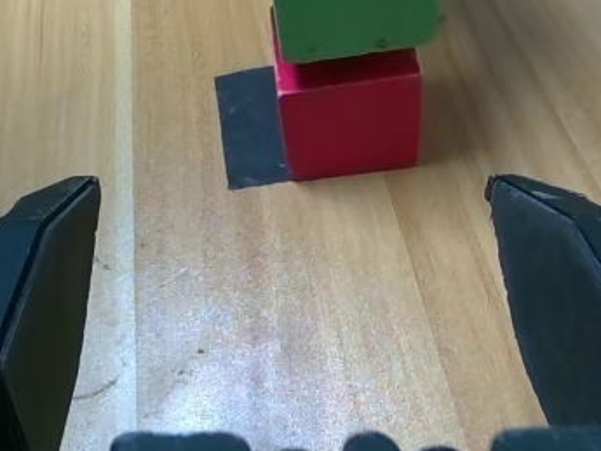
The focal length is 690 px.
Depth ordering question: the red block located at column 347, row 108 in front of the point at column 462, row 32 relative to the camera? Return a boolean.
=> True
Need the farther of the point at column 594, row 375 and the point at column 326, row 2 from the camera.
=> It's the point at column 326, row 2.
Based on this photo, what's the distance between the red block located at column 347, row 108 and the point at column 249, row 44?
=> The distance is about 3.2 inches.
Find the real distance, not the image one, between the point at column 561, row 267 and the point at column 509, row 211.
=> ~0.8 inches
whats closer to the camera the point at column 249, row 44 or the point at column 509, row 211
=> That would be the point at column 509, row 211.
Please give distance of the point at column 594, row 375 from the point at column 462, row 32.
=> I get 7.1 inches.
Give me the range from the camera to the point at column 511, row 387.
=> Approximately 7.0 inches.
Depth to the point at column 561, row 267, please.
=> It's roughly 4.0 inches from the lens.
